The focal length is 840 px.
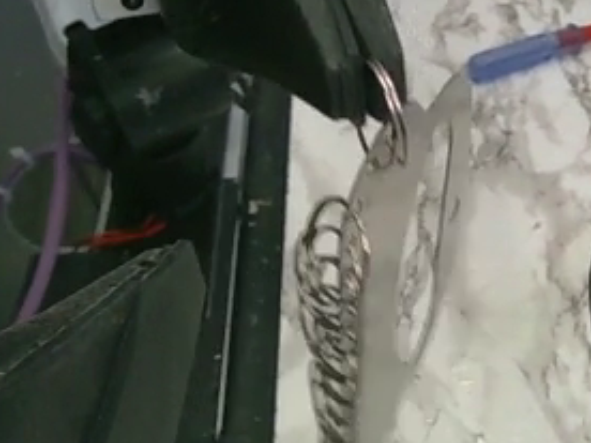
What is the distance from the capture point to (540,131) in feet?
1.966

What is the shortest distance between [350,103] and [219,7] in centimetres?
6.1

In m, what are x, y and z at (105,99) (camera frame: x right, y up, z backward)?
(-0.098, 0.064, -0.455)

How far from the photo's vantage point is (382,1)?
168 millimetres

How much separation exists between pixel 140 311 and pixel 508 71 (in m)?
0.558

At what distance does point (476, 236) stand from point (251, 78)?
0.219 meters

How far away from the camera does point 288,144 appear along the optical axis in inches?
24.01

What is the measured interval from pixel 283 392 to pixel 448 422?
0.095 metres

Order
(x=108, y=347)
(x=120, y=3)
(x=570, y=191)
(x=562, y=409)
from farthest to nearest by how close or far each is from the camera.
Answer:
(x=570, y=191)
(x=562, y=409)
(x=120, y=3)
(x=108, y=347)

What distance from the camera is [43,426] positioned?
0.097 metres

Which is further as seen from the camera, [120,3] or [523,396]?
[523,396]

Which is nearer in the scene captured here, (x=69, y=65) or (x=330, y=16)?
(x=330, y=16)

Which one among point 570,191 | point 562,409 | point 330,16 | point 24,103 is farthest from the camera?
point 24,103

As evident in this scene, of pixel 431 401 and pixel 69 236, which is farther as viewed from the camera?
pixel 69 236

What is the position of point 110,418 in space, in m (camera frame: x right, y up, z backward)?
(-0.023, -0.025, -0.115)

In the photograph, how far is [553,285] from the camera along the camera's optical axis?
1.712 ft

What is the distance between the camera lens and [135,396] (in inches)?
4.89

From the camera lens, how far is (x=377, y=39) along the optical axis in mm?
163

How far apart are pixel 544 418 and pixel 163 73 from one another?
286 millimetres

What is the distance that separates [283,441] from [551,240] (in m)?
0.214

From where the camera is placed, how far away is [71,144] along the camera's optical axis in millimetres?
614

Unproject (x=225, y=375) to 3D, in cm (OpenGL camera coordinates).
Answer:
(-3.9, -8.9, -50.8)

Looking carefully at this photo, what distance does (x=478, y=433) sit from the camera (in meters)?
0.469
